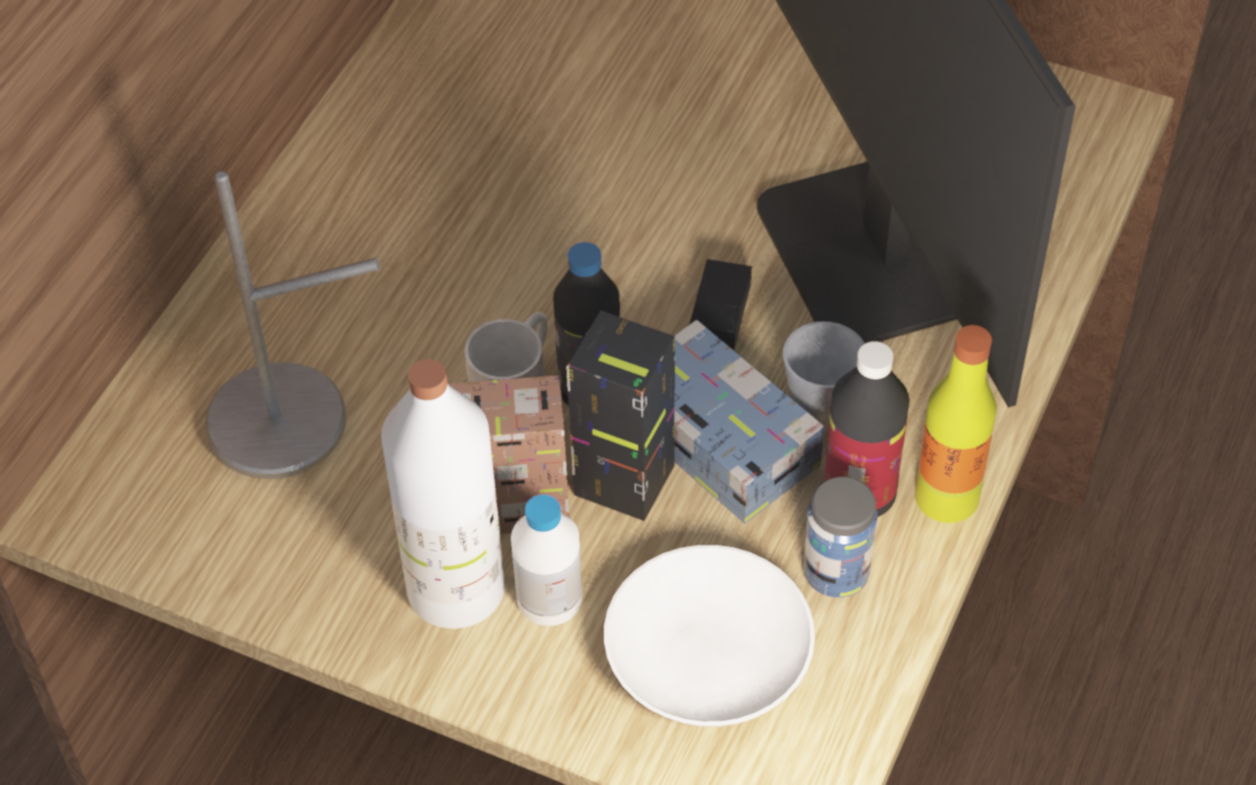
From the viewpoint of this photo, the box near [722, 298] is seven feet away.
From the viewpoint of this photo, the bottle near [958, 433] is seven feet away.
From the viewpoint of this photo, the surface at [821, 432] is seven feet away.
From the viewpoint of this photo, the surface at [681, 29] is eight feet away.
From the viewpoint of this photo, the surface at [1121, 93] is eight feet away.
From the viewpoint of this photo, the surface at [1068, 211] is eight feet away.
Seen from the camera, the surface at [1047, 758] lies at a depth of nine feet.
